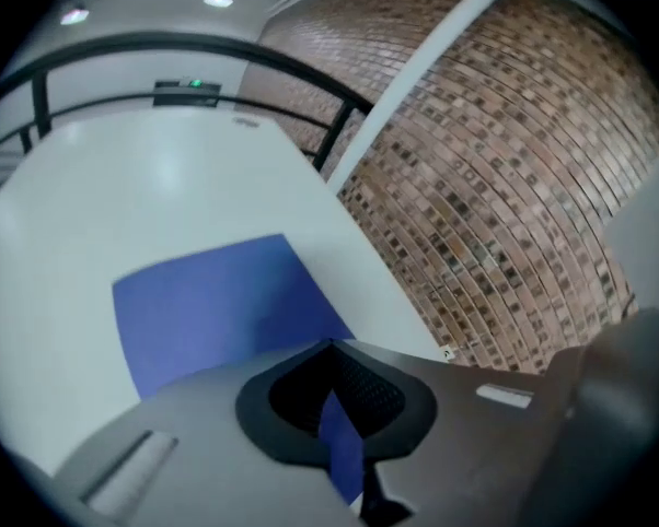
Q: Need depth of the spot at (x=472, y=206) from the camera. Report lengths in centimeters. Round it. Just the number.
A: 55
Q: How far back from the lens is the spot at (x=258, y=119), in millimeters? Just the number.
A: 317
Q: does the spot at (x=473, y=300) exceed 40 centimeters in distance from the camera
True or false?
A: true
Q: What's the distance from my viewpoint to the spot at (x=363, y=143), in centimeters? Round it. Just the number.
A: 71
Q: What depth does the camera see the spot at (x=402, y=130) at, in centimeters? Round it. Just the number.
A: 68
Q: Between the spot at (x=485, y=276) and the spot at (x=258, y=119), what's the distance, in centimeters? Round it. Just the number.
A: 98
